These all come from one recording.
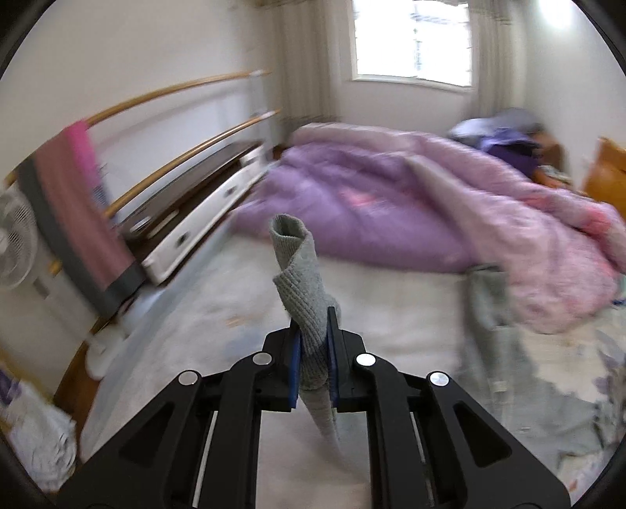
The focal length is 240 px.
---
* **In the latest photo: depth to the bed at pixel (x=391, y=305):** 20.5 in.
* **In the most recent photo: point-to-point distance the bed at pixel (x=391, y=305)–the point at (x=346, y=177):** 19.1 in.
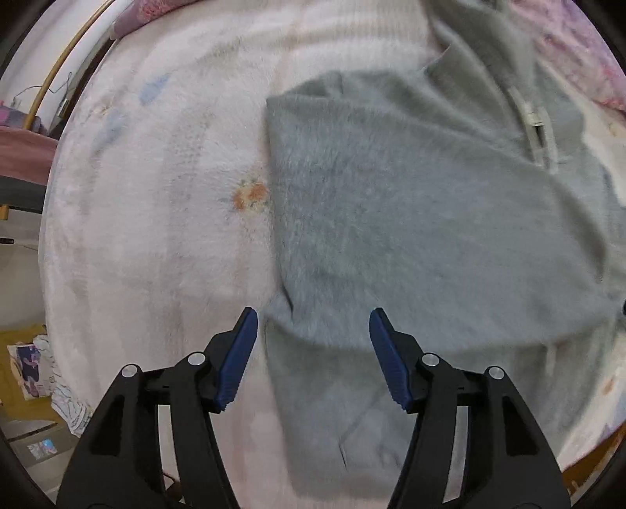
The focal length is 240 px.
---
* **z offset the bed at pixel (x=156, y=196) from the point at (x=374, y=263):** 1.2 in.
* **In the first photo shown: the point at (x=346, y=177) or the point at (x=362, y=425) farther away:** The point at (x=346, y=177).
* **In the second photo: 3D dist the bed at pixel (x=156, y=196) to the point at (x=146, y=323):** 5.3 in.
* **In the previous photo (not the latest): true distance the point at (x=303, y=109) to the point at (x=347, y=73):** 29.8 in.
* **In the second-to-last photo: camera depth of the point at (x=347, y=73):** 91.1 in.
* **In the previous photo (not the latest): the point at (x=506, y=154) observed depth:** 54.0 in.
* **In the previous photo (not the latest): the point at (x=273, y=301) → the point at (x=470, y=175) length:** 37.1 in.
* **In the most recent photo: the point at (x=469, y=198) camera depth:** 6.5 in.
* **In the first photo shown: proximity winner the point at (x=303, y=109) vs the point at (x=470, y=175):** The point at (x=470, y=175).
